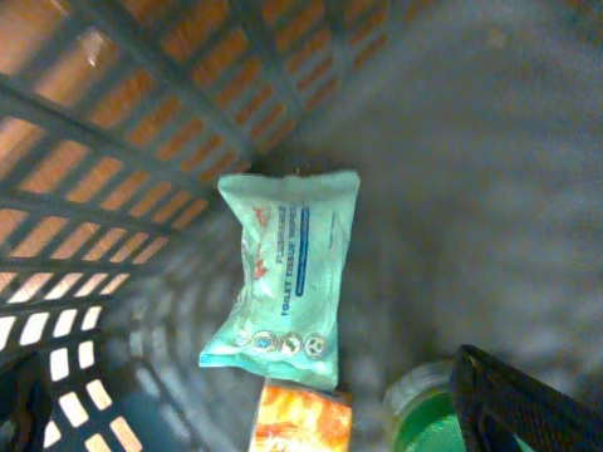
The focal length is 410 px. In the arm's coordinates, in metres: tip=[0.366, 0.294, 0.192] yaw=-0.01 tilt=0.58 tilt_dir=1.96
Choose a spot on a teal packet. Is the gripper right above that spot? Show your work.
Teal packet: pixel (274, 339)
Spot straight below the gripper: (311, 307)
Offset right in the picture ≈ -0.019 m
Offset up in the picture ≈ -0.017 m
Picture right, in the arm's axes = (cos(yaw), sin(yaw)) = (cos(-0.01), sin(-0.01)) = (1.000, -0.010)
Picture up, in the arm's axes = (-sin(yaw), cos(yaw)) = (0.010, 1.000)
Move = offset right × picture right + offset up × picture up = -0.019 × (1.000, -0.010) + (-0.017) × (0.010, 1.000) = (-0.019, -0.017) m
New position = tip + move = (0.366, 0.294) + (-0.019, -0.017) = (0.347, 0.277) m
Distance to move = √((-0.019)² + (-0.017)²) = 0.025 m
Lined up (within 0.02 m)? 0.025 ≥ 0.02, so no
